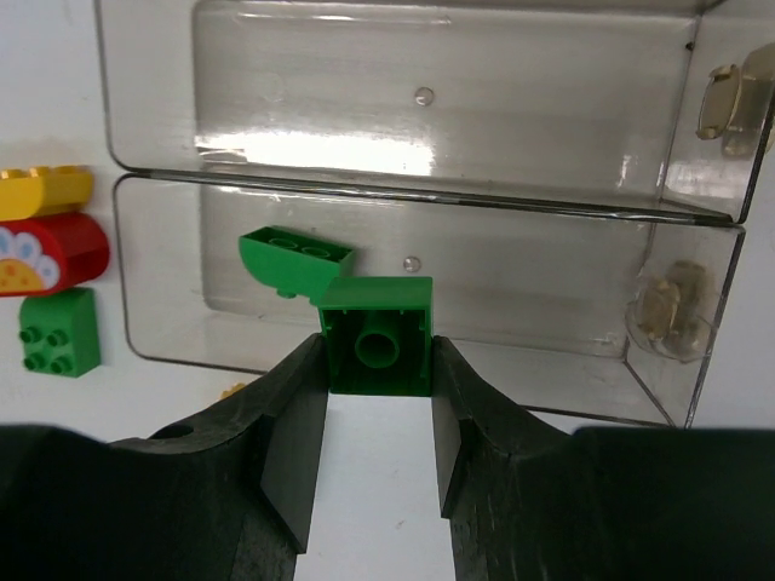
How far ahead of your fingertips is the small green plastic brick near (x=61, y=335), counting only the way the gripper faces?
[A] 2.4 inches
[B] 4.1 inches
A
Would moving the gripper 1 inch in its pointing direction leave it still before the green lego near (x=294, y=263)?
[A] No
[B] Yes
B
Could you work out how far sideways the hand must move to line up with the green lego near (x=294, y=263)?
[A] 1.6 inches left
[B] 1.6 inches right
A
